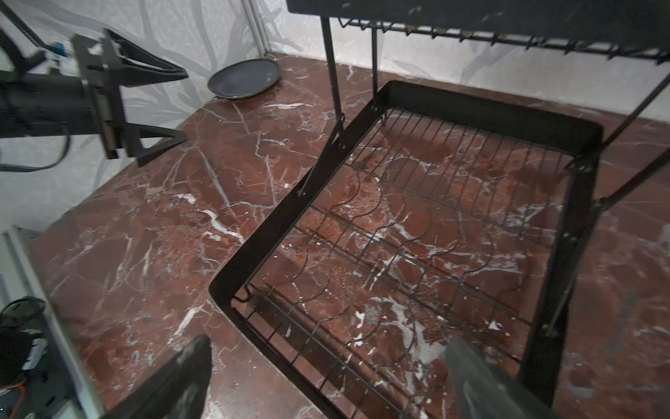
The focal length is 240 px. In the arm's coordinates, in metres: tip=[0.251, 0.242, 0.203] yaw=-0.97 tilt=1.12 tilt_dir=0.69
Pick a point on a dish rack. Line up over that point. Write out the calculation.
Dish rack: at (424, 240)
Going straight down, the gripper lands at: (359, 380)
Error right in the image ~ 0.097 m
Error up in the image ~ 0.145 m
Image right, in the arm's axes = (cos(yaw), sin(yaw)) = (cos(-0.97), sin(-0.97)) = (0.565, -0.825)
Image up, in the arm's axes = (-sin(yaw), cos(yaw)) = (0.825, 0.565)
Move = error right * image right + error up * image up = 0.097 * (0.565, -0.825) + 0.145 * (0.825, 0.565) = (0.174, 0.002) m
Goal = tip + move = (0.251, 0.242) + (0.174, 0.002) = (0.425, 0.244) m
Distance to move = sqrt(0.174**2 + 0.002**2) = 0.174 m
Already lined up (within 0.02 m)? 0.174 >= 0.02, so no
